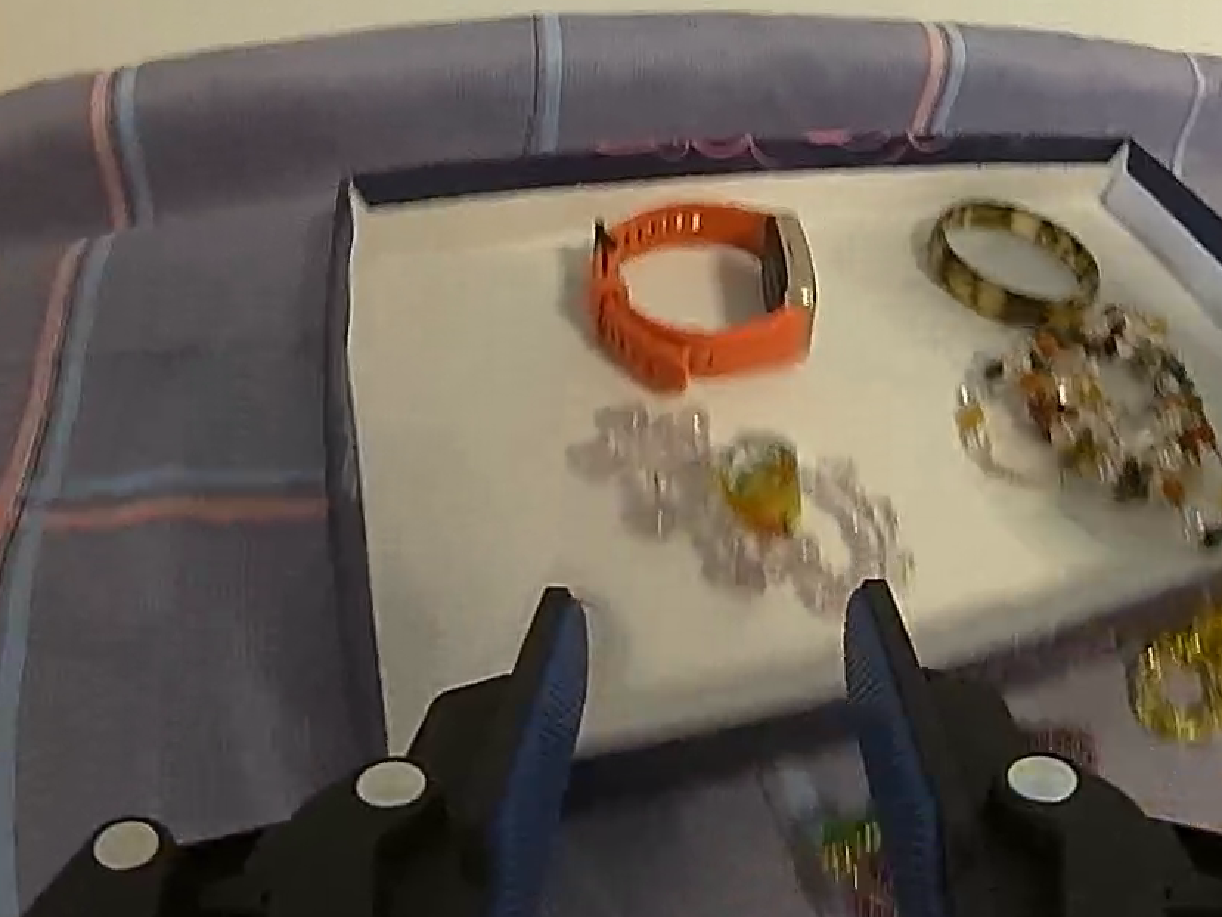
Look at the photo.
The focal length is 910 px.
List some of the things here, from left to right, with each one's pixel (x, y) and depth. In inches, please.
orange smart wristband: [663, 358], 9.0 in
brown patterned bangle: [991, 300], 11.0 in

